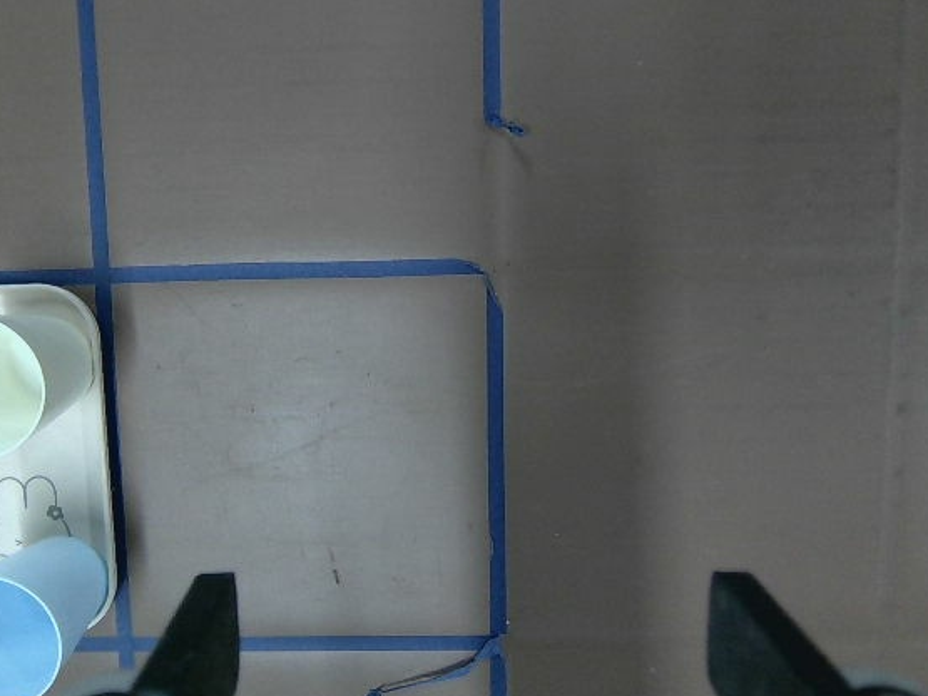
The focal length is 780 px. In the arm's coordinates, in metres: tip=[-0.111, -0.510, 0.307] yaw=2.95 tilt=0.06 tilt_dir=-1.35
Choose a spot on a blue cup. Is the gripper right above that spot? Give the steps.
Blue cup: pixel (2, 631)
Going straight down, the gripper lands at: (458, 374)
Gap right in the picture ≈ -0.276 m
Gap up in the picture ≈ -0.148 m
Picture right, in the arm's axes = (cos(yaw), sin(yaw)) = (cos(2.95), sin(2.95)) = (-0.982, 0.190)
Picture up, in the arm's axes = (-sin(yaw), cos(yaw)) = (-0.190, -0.982)
Move = gap right × picture right + gap up × picture up = -0.276 × (-0.982, 0.190) + (-0.148) × (-0.190, -0.982) = (0.299, 0.093) m
Goal = tip + move = (-0.111, -0.510) + (0.299, 0.093) = (0.188, -0.417) m
Length of the move = √(0.299² + 0.093²) = 0.313 m
Lined up (within 0.02 m)? 0.313 ≥ 0.02, so no
